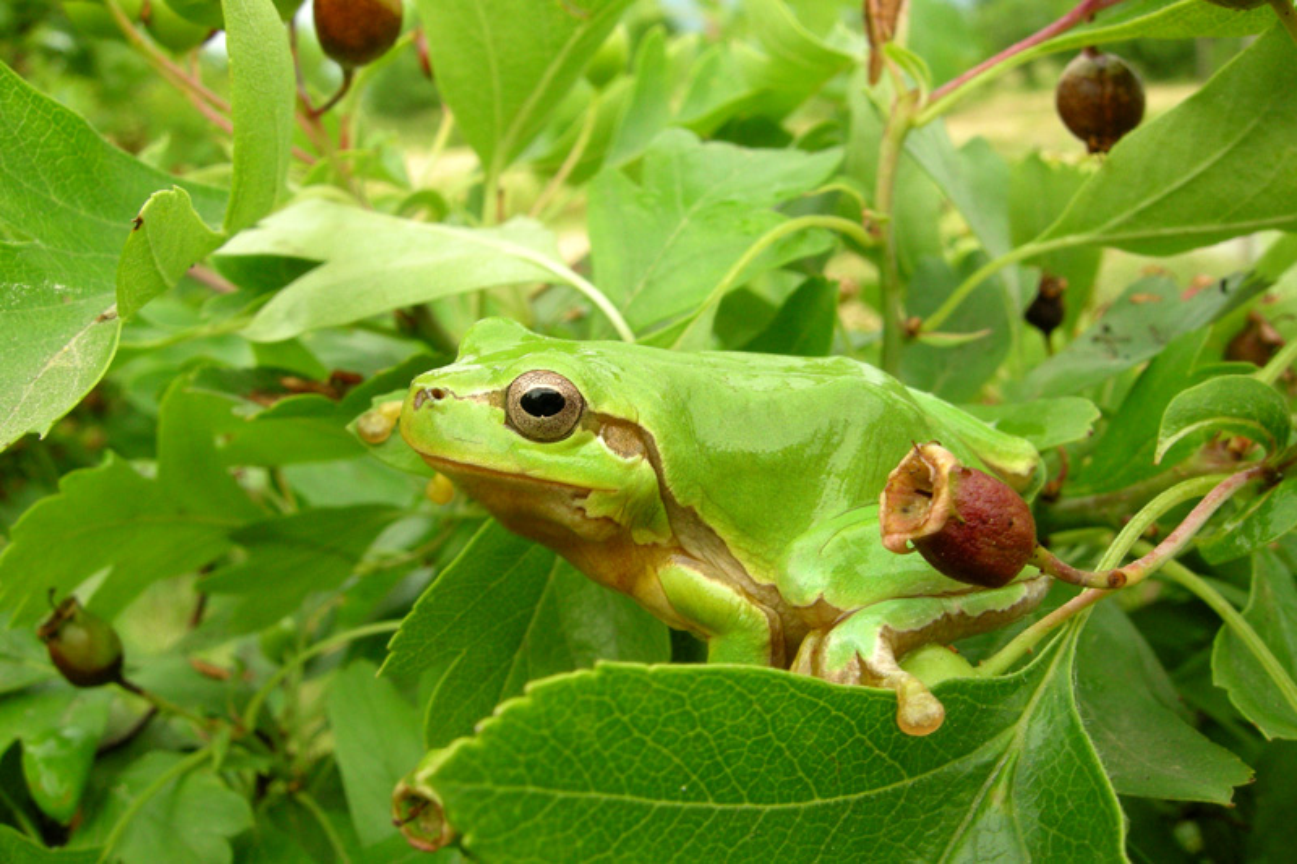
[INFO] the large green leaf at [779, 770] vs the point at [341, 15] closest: the large green leaf at [779, 770]
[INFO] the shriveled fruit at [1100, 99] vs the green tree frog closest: the green tree frog
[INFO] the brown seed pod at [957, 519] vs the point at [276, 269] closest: the brown seed pod at [957, 519]
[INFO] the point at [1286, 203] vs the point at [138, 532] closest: the point at [1286, 203]
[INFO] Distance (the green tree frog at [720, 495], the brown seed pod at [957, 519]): 23 millimetres
